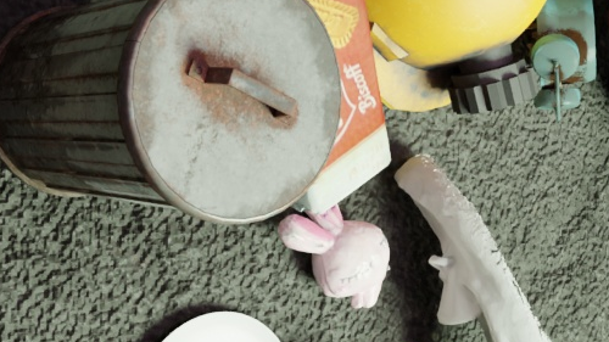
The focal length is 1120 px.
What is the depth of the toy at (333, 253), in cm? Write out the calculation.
Opposite edges: (278, 224), (385, 277)
True size ≈ 8.7 cm
Apparent size = √((385 − 278)² + (277 − 224)²) = 119 px
Distance = focal length × true size ÷ apparent size = 1120 × 8.7 ÷ 119 = 81.9 cm
